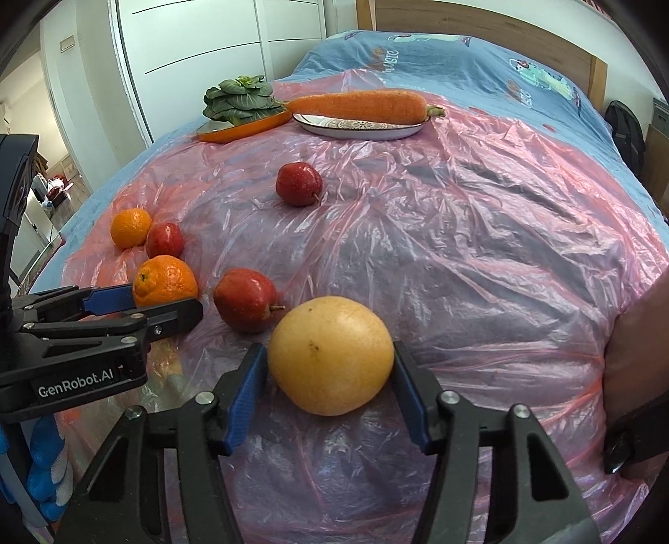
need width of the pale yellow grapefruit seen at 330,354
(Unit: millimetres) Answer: That'd be about 48 millimetres.
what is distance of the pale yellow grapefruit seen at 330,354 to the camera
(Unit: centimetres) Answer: Somewhere near 8.6 centimetres.
